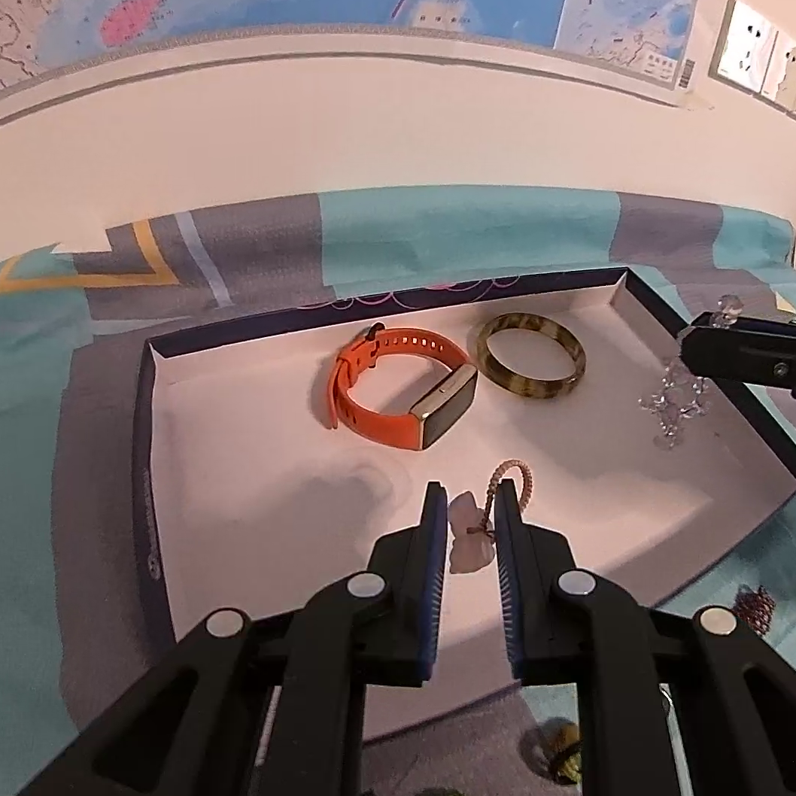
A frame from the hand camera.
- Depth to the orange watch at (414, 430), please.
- approximately 0.191 m
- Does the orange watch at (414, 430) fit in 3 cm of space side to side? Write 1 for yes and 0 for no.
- 0
